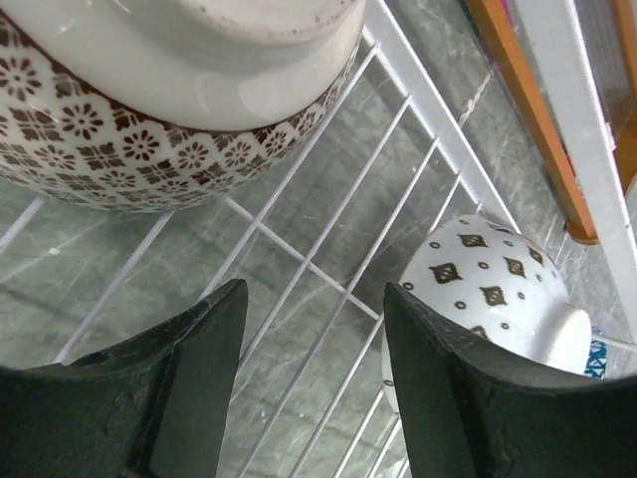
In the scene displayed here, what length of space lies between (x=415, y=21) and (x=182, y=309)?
20.2 cm

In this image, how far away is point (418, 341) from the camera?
0.093 m

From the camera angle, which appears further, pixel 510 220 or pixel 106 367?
pixel 510 220

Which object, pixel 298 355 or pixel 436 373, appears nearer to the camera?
pixel 436 373

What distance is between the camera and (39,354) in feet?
0.454

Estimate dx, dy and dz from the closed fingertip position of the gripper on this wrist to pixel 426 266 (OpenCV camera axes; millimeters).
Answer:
(50, -7, 32)

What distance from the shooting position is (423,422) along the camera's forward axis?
0.076 m

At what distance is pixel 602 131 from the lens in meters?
0.136

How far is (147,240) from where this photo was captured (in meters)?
0.155

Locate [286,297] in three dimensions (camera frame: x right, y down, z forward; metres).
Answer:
(-0.016, 0.028, 0.200)

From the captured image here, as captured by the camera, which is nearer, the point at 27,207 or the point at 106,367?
the point at 106,367

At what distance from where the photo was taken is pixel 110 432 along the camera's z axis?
0.198ft

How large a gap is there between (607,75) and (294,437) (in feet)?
1.481

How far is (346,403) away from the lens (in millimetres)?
239

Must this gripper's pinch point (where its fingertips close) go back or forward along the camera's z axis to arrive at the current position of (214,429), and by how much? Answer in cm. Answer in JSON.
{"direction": "back", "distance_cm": 3.8}

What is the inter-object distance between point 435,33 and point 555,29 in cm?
13.7

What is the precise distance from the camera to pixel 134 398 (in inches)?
2.55

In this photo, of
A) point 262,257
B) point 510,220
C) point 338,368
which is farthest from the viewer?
point 510,220

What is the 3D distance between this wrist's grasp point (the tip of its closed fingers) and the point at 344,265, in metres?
0.073

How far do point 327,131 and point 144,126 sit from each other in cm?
14.1

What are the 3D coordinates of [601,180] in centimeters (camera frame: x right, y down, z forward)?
(11.5, -2.5, 15.6)

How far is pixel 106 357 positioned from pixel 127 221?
0.276 ft

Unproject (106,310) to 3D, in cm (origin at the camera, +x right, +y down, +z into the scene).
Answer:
(-8.2, 2.6, 14.9)

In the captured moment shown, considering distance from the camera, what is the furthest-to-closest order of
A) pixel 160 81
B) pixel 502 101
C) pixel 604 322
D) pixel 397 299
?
pixel 604 322, pixel 502 101, pixel 397 299, pixel 160 81

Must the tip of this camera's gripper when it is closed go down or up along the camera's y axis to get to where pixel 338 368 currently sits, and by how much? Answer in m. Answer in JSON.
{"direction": "down", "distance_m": 0.057}

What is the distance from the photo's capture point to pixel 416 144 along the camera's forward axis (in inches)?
9.51

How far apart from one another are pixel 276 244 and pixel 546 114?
22.3 centimetres
